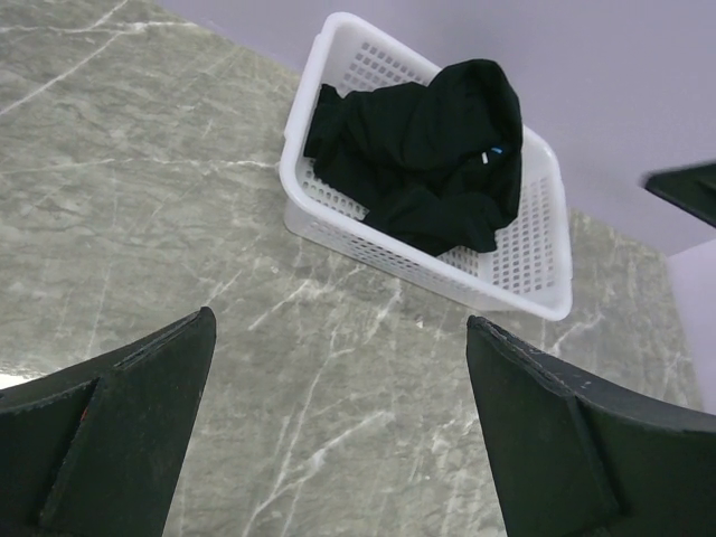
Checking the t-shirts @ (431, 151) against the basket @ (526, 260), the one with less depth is the t-shirts.
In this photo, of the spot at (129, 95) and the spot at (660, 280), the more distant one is the spot at (660, 280).
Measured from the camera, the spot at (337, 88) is 52.7 centimetres away.
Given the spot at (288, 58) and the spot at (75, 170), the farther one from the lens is the spot at (288, 58).
